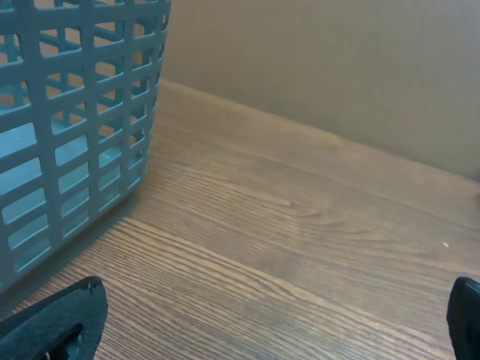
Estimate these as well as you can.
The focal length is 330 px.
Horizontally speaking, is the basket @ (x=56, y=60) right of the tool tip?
No.
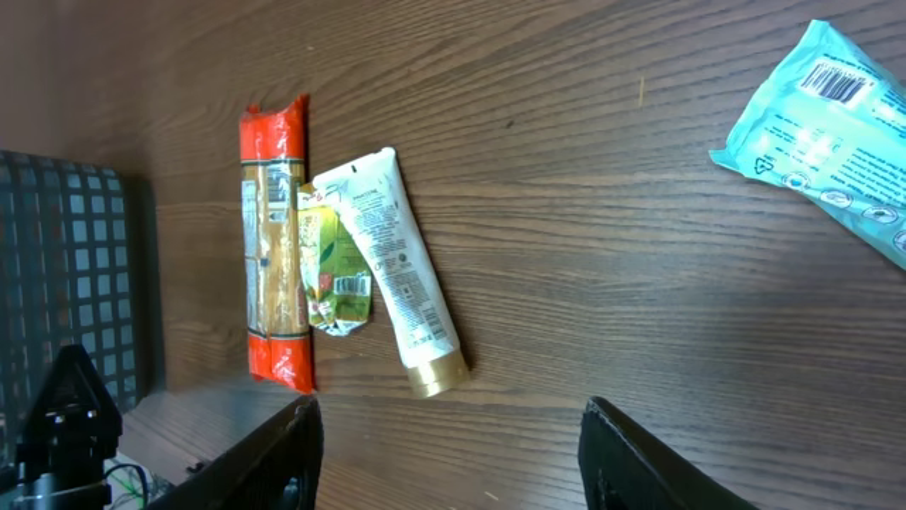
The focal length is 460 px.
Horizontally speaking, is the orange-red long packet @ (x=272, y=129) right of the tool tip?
No.
